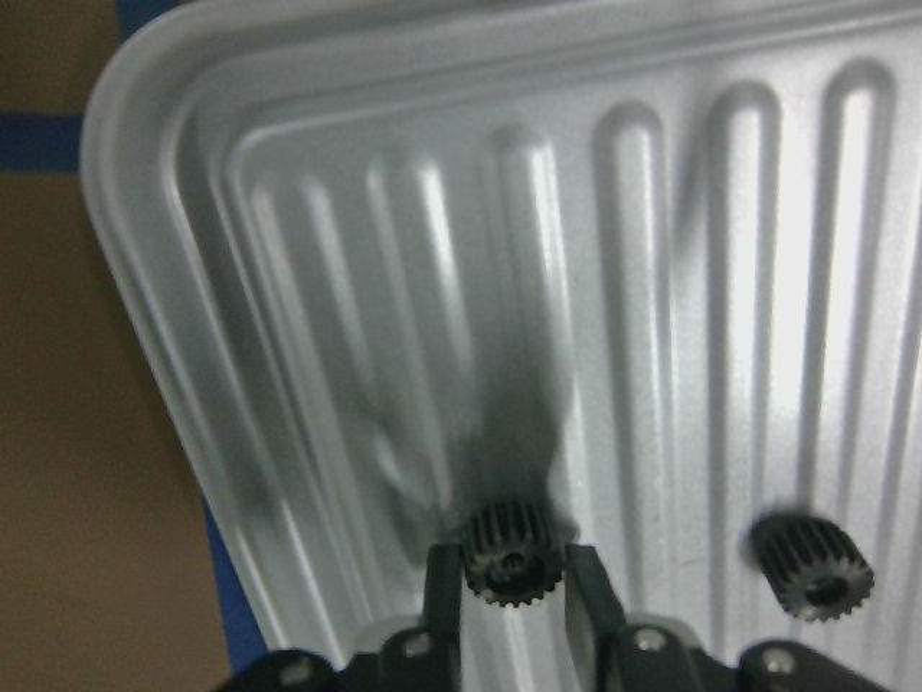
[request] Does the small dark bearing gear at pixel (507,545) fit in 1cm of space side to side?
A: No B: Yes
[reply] A: No
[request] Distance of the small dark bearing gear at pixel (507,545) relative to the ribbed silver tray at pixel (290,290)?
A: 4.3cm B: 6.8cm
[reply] B: 6.8cm
